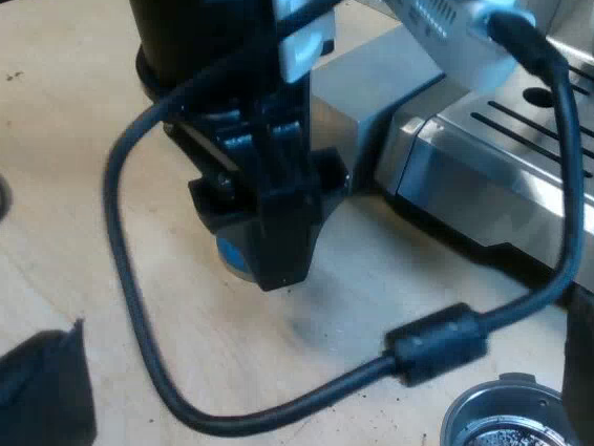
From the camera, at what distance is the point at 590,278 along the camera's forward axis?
0.929 feet

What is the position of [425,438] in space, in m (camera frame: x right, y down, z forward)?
(0.052, 0.087, 0.258)

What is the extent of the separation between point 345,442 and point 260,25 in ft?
0.531

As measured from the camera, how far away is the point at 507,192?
0.295 m

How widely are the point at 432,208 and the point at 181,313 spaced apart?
13.6cm

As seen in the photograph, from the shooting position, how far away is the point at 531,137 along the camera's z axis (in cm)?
31.1

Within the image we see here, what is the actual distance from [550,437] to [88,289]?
21.1 cm

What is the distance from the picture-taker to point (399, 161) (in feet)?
1.080

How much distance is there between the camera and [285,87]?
22.3cm

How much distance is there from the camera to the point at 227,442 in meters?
0.255

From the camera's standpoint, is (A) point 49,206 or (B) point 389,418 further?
(A) point 49,206

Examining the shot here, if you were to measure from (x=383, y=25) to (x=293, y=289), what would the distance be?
28.2cm

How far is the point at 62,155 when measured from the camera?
37.9 cm

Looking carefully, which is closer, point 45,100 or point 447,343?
point 447,343

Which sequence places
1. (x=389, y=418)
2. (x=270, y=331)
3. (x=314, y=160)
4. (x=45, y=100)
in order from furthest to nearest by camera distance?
(x=45, y=100) → (x=270, y=331) → (x=389, y=418) → (x=314, y=160)

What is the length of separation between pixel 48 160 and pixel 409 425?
25.0cm

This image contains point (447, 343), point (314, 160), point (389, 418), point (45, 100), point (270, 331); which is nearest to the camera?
point (447, 343)

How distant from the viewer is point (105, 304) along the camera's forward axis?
0.991ft

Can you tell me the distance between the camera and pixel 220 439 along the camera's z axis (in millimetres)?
256

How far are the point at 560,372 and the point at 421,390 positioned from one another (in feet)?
0.212

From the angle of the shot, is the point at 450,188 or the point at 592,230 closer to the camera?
the point at 592,230

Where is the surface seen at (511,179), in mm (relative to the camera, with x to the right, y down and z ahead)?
(99, -20, 295)

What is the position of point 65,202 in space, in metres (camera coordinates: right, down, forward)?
(-0.124, -0.011, 0.351)
